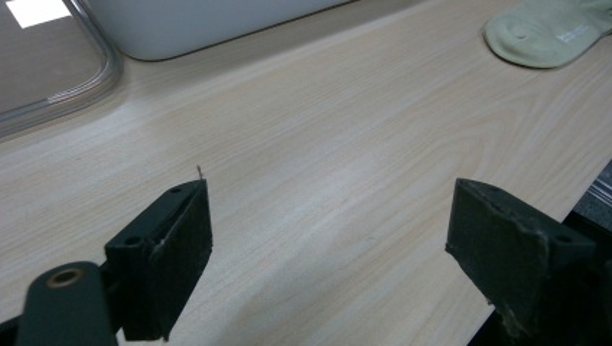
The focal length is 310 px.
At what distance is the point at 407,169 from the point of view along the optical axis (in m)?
0.197

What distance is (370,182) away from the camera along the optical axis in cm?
18.6

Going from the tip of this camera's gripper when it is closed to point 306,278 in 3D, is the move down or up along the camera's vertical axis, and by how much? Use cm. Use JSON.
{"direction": "down", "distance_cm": 4.2}

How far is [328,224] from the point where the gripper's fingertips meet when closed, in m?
0.055

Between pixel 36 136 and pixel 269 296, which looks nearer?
pixel 269 296

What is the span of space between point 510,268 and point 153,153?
0.564 feet

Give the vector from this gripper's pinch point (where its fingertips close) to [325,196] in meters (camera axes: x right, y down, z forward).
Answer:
(0.001, 0.006, 0.062)

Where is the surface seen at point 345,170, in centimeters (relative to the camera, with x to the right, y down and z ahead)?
(2.4, -0.1, 18.9)

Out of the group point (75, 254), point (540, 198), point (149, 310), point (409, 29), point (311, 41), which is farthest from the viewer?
point (409, 29)

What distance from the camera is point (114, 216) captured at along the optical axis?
0.490 feet

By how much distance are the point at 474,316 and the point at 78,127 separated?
23.1 cm

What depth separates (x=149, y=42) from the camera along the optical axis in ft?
0.644

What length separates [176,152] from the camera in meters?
0.178

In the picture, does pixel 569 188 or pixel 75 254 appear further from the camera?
pixel 569 188

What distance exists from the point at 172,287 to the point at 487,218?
0.073 m

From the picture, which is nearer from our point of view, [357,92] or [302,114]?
[302,114]

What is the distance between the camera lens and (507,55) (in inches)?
12.27

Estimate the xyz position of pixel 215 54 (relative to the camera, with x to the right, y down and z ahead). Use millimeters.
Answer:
(-69, -90, 237)

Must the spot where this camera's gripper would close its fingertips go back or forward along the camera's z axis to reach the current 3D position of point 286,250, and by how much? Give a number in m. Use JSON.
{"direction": "forward", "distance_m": 0.039}

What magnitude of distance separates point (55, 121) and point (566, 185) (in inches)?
12.72

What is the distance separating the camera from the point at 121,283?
0.200 ft

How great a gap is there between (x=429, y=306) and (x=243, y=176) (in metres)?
0.115

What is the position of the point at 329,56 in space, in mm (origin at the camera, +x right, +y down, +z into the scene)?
(20, -97, 261)

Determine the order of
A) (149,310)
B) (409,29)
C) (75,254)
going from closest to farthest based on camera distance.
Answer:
(149,310), (75,254), (409,29)

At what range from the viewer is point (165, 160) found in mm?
173

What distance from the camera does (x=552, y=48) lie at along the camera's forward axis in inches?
13.09

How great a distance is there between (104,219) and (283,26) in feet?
0.697
